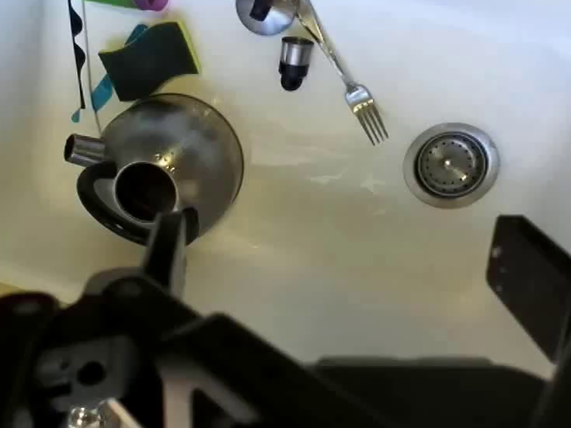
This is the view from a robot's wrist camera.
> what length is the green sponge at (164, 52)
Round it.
0.11 m.
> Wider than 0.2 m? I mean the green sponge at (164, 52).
No.
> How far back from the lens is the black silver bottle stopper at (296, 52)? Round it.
0.67 m.
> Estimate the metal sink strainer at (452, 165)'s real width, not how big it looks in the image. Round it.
0.11 m.
